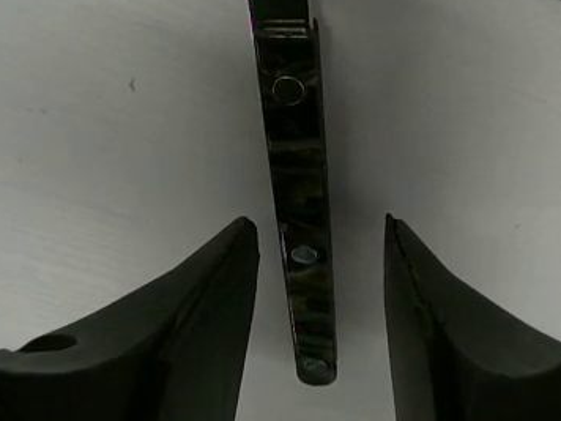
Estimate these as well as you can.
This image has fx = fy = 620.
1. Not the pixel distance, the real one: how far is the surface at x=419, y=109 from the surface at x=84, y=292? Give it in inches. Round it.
Approximately 4 inches.
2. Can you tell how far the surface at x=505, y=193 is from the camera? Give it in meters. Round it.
0.14 meters.
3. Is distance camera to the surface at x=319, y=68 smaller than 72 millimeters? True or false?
false
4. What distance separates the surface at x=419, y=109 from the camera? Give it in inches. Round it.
It's roughly 5 inches from the lens.
